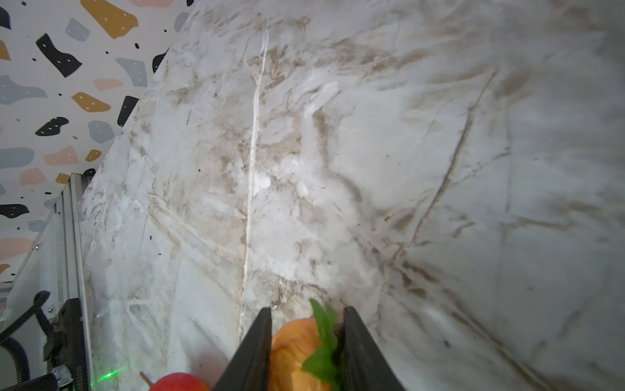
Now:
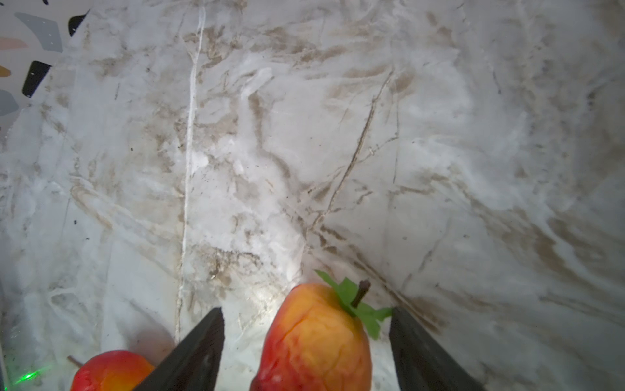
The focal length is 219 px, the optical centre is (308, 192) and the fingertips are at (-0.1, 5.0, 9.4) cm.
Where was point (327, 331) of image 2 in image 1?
out of view
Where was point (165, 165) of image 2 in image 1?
[228, 185]
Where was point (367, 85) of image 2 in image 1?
[460, 91]
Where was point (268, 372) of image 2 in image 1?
out of view
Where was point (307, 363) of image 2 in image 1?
out of view
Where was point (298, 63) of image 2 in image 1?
[368, 74]
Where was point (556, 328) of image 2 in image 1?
out of view
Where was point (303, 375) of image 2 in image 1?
out of view
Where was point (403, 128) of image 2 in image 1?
[517, 141]
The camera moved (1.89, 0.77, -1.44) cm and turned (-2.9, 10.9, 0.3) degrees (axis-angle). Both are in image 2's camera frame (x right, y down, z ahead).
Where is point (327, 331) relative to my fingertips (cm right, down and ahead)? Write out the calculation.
In image 1: out of view, so can't triangulate
Depth ≈ 8.8 cm
Right of the camera ≈ 0.8 cm
Down from the camera ≈ 5.2 cm
From the fingertips = (right, down, depth) - fingertips = (0.8, 5.2, 8.8) - (-0.1, 5.0, 9.4) = (0.9, 0.2, -0.6) cm
Between the fingers? yes
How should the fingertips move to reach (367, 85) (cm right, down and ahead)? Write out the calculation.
In image 1: (460, 91)
Lens distortion: small
Without the rotation = (460, 91) rotated by (2.9, -10.9, -0.3) degrees = (407, 88)
Shift in x = 407 - 367 = 40 px
Pixels from centre = 407 - 308 = 99 px
Depth = (focal length · move right - pixels from centre · move ahead) / shift = (219 · 1.89 - 99 · (-1.44)) / 40 = (413.91 - (-142.56)) / 40 = 556.47 / 40 = 13.9 cm
Right of the camera ≈ 3.8 cm
Down from the camera ≈ -6.4 cm
From the fingertips = (right, down, depth) - fingertips = (3.8, -6.4, 13.9) - (-0.1, 5.0, 9.4) = (3.9, -11.4, 4.5) cm
Between the fingers? no
